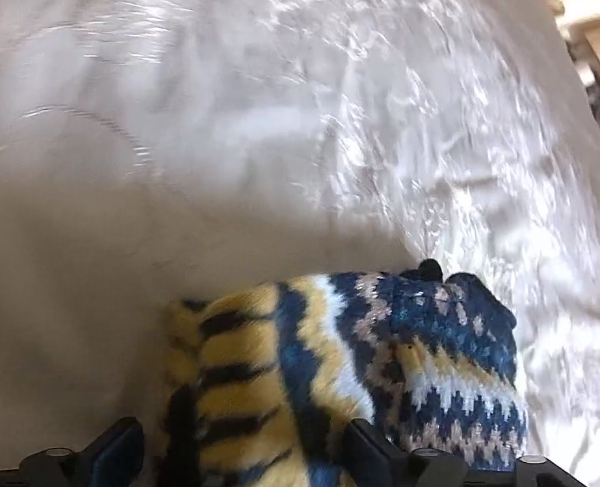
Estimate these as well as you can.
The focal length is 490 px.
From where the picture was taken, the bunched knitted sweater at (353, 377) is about 5.5 inches away.
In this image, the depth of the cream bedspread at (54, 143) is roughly 5.4 inches.
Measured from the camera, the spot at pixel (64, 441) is 4.3 inches away.
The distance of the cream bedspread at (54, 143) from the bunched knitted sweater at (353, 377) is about 4.6 inches.
